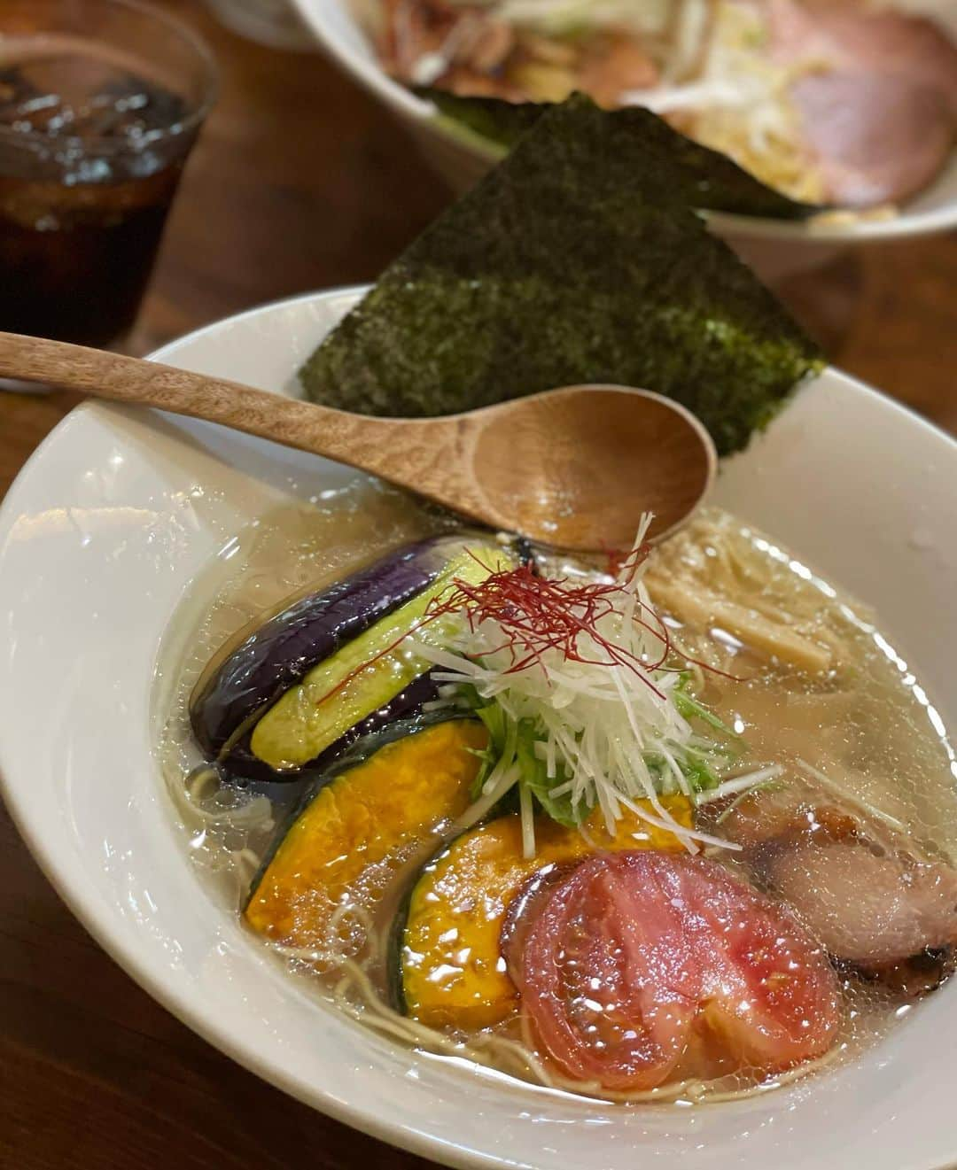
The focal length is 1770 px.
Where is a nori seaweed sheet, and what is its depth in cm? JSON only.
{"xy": [571, 291], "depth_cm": 38.3}
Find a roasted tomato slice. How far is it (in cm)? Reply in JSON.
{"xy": [669, 972], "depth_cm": 29.6}
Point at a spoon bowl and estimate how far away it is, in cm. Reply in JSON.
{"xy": [591, 465], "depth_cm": 37.5}
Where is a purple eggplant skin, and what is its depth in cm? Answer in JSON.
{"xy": [311, 638], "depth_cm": 31.6}
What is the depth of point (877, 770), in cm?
35.2
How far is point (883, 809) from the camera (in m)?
0.344
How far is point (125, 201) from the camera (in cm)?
37.9
